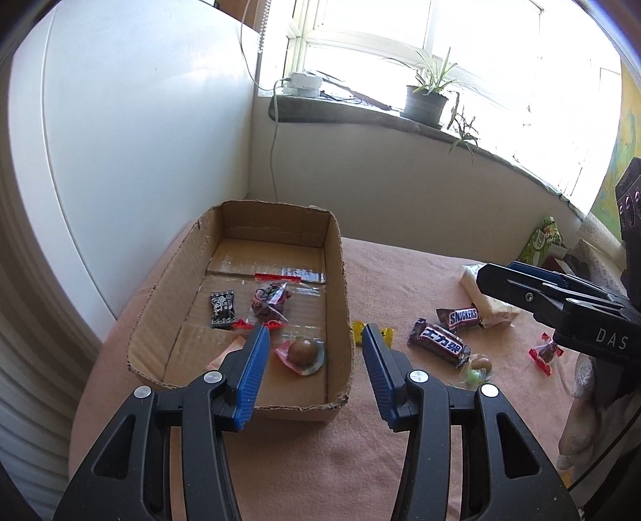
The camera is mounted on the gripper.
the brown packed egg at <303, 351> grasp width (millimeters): 28
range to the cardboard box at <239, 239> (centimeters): 35
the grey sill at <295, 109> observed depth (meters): 0.59
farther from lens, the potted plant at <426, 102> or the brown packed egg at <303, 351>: potted plant
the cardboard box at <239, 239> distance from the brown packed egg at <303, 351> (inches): 8
